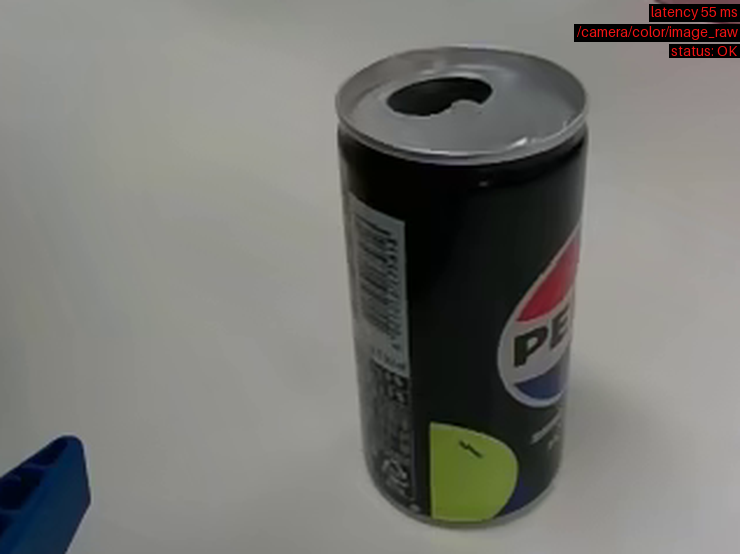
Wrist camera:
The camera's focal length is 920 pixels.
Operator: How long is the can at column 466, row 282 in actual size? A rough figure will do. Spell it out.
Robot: one hundred thirteen millimetres
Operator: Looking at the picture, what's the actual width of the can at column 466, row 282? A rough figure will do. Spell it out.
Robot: forty-nine millimetres
